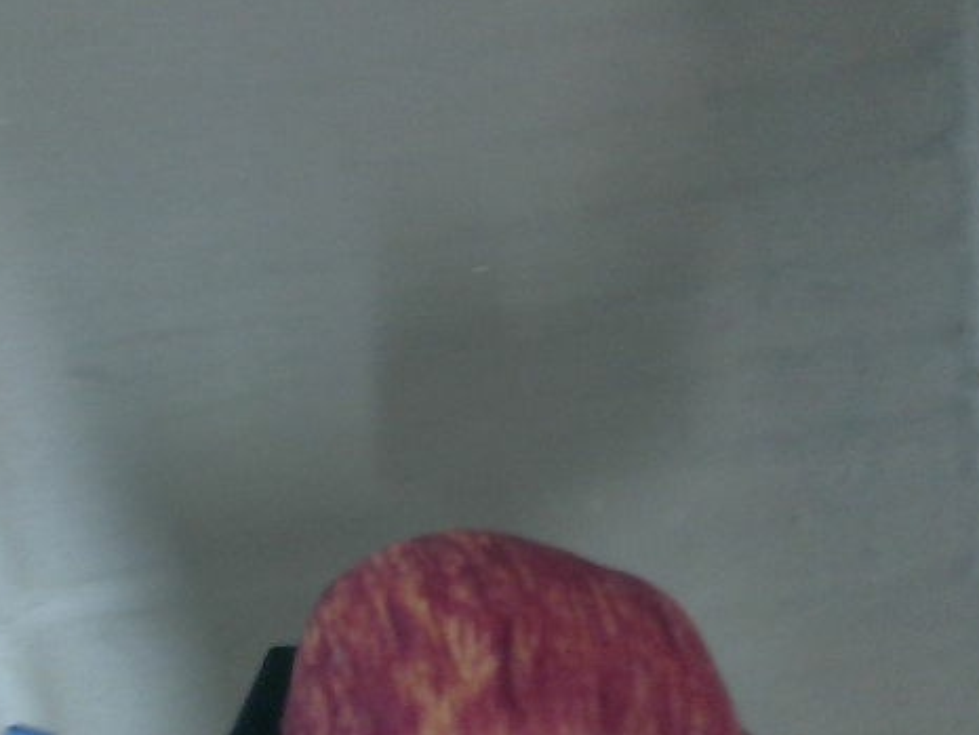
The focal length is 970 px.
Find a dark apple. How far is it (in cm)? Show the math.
Position in the image: (508, 719)
Opposite edges: (287, 710), (731, 710)
Size in the image = 731 − 287 = 444 px
Physical size ≈ 5.1 cm
Depth = focal length × physical size / size in the image = 970 × 5.1 / 444 = 11.1 cm
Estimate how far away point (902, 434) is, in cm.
20.8
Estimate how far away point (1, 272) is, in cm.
20.2
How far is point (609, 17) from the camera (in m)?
0.195
